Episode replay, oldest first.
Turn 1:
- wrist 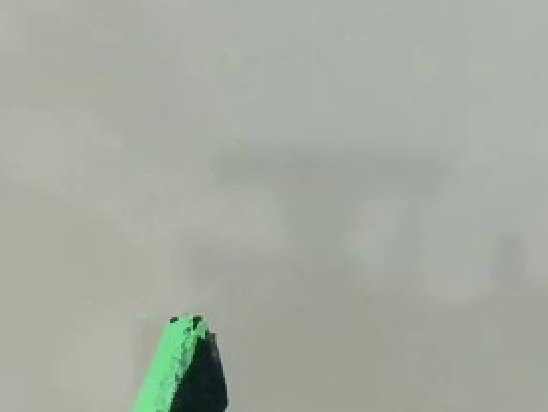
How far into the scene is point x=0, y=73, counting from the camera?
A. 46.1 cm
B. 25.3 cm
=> B
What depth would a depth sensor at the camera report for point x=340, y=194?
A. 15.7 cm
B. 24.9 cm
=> B
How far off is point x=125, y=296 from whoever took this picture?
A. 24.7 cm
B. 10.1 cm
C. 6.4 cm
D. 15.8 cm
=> A
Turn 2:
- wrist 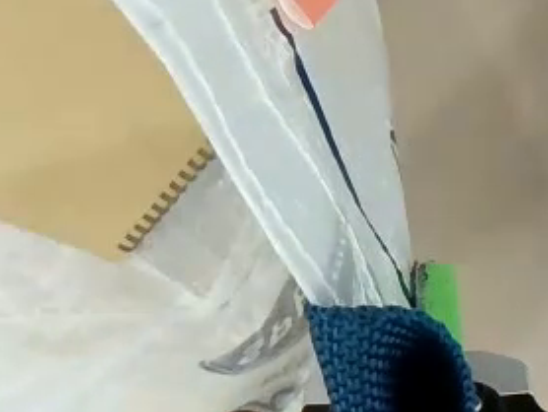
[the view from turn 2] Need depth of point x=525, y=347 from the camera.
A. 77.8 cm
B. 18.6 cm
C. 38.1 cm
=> C
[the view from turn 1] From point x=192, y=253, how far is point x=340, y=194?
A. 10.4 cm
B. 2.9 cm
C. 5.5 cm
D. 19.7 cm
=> C
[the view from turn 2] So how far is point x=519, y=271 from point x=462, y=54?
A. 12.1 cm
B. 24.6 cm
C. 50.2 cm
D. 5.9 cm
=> A
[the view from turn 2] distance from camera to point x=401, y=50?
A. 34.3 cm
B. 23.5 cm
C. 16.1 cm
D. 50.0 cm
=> A
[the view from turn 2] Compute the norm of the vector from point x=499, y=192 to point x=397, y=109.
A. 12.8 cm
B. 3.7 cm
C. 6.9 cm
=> C
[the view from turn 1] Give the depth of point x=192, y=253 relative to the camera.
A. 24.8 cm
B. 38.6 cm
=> A
